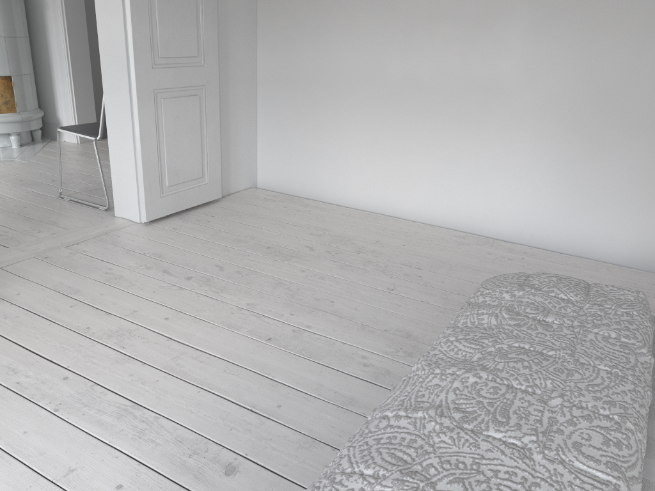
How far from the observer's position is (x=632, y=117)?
9.49 feet

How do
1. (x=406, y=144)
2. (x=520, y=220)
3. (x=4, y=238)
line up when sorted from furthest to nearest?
1. (x=406, y=144)
2. (x=520, y=220)
3. (x=4, y=238)

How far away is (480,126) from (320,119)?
1095 mm

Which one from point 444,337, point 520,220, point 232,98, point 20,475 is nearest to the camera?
point 444,337

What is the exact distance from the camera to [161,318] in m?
2.31

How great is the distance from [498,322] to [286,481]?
75 cm

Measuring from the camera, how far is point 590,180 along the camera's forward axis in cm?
308

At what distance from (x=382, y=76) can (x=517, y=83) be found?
82 cm

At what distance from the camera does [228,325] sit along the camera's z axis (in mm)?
2276

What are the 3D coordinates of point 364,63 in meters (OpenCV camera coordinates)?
(0.23, -1.13, 3.56)

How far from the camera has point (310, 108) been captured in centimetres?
386

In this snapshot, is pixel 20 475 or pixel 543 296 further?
pixel 20 475

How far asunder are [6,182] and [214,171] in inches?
63.0

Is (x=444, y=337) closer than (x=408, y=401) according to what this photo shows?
No

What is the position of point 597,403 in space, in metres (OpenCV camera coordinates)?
(0.42, 0.25, 0.88)

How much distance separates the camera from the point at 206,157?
3648mm

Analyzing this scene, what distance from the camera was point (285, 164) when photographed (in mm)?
4097

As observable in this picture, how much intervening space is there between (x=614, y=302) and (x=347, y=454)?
765mm

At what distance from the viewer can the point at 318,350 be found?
2.13 m

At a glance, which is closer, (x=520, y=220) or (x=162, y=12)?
(x=162, y=12)

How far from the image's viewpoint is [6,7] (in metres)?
4.76

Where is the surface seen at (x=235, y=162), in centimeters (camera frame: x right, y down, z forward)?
(-65, -58, 400)

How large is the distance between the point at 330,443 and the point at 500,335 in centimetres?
78
